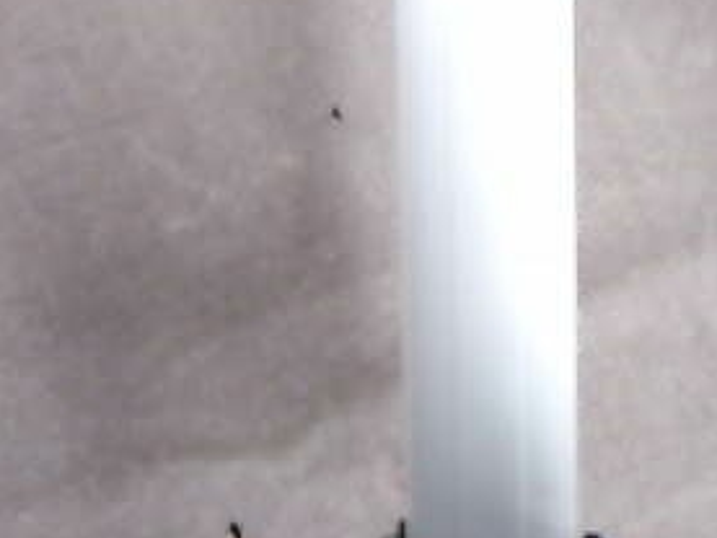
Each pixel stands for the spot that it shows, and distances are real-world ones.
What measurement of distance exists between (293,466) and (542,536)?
0.623ft

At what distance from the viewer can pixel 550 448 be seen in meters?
0.113

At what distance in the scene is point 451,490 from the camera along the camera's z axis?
0.374 feet

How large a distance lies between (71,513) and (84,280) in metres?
0.060

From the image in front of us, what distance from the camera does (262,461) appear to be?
298 millimetres

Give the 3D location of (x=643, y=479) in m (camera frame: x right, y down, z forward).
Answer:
(0.075, 0.056, 0.304)

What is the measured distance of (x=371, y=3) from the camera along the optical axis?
0.352 meters

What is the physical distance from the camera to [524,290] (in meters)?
0.112

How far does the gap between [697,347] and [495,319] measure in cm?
22.3

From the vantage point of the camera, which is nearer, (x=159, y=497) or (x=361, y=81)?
(x=159, y=497)

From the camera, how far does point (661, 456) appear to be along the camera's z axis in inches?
12.07

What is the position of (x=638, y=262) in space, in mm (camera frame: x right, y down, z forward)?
(79, -2, 328)

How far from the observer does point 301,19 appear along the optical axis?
34.8cm

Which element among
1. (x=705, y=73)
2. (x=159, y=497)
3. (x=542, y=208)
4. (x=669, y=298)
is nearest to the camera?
(x=542, y=208)

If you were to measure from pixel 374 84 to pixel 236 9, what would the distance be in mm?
44

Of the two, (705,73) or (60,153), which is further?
(705,73)

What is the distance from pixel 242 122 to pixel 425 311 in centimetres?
22.6

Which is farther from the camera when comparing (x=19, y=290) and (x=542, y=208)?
(x=19, y=290)

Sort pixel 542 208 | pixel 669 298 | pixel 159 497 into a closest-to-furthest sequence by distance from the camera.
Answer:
1. pixel 542 208
2. pixel 159 497
3. pixel 669 298

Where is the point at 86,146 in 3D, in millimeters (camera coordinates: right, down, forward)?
(-72, -32, 327)

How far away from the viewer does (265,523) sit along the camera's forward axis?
29.2 cm

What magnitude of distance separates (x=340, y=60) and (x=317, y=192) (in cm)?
4.3

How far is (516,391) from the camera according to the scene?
0.112 meters
